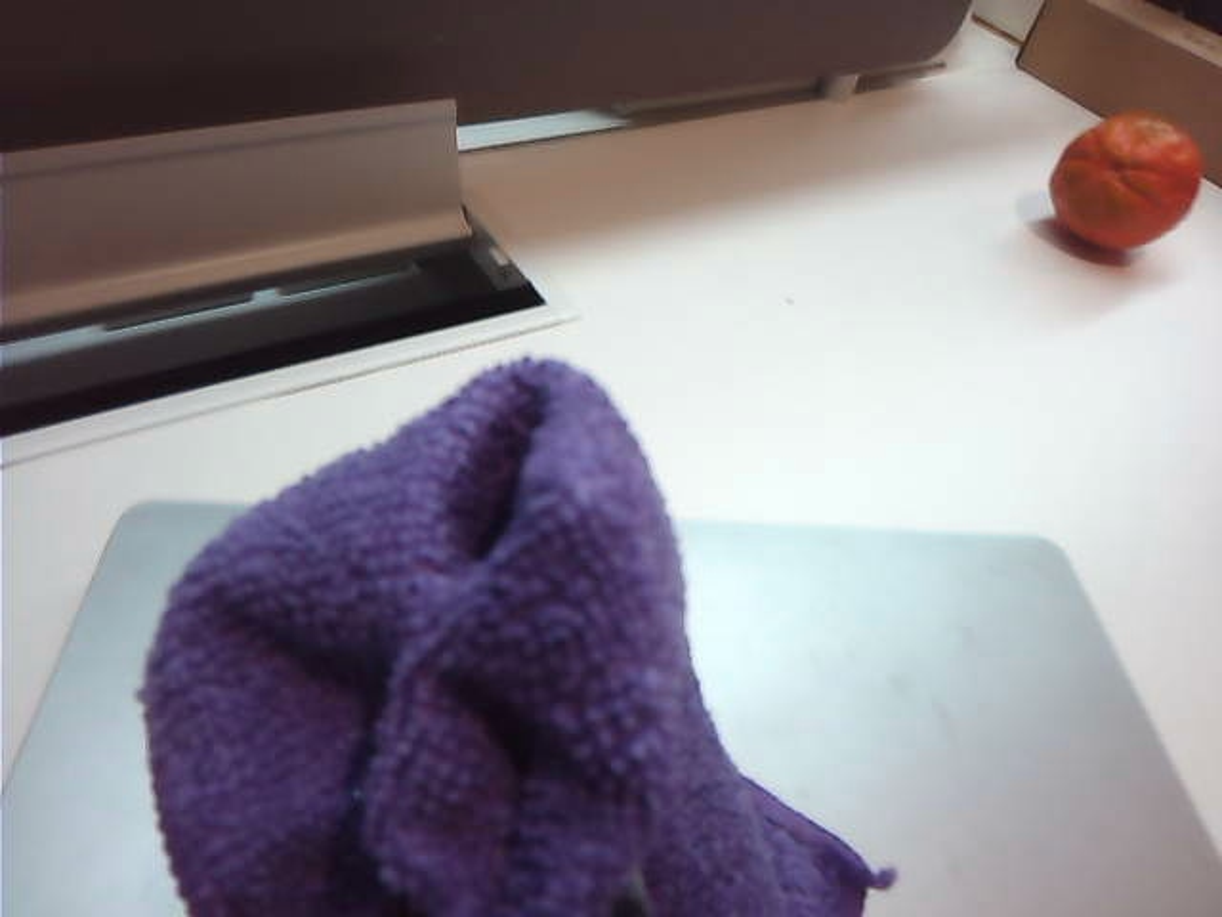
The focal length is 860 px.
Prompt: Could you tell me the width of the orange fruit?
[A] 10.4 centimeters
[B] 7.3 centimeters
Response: [B]

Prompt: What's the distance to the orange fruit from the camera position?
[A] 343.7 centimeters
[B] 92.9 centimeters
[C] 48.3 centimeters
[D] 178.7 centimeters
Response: [C]

